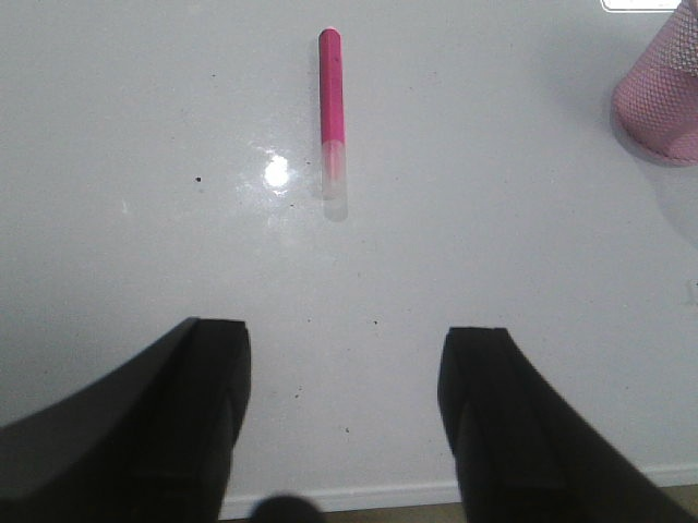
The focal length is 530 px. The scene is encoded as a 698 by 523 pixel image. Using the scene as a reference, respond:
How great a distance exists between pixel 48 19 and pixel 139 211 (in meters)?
0.183

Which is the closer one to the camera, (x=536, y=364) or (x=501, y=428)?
(x=501, y=428)

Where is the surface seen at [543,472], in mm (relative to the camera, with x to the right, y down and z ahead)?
(27, 33, 75)

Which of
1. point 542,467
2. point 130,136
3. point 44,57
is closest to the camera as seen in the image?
point 542,467

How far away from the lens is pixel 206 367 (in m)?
0.096

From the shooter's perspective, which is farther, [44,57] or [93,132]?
[44,57]

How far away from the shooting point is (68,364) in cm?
28.9

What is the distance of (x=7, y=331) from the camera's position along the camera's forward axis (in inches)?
11.60

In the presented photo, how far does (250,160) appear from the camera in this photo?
34.5 cm

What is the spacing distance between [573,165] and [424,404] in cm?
18.7

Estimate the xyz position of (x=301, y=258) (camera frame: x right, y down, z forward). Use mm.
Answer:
(-29, 13, 318)

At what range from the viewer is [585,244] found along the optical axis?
0.331 meters

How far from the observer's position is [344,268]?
1.039ft

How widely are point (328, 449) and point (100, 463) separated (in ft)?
0.729

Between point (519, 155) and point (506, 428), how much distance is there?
299mm

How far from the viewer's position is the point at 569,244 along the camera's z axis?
33.1 centimetres

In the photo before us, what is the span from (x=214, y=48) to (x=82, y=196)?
140 millimetres

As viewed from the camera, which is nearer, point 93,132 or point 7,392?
point 7,392

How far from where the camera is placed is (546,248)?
0.329 m

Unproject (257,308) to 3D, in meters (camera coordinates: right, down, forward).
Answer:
(-0.052, 0.041, 0.305)

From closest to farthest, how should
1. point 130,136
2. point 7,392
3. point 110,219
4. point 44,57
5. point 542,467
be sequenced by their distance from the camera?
point 542,467 < point 7,392 < point 110,219 < point 130,136 < point 44,57

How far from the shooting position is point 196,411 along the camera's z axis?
86mm
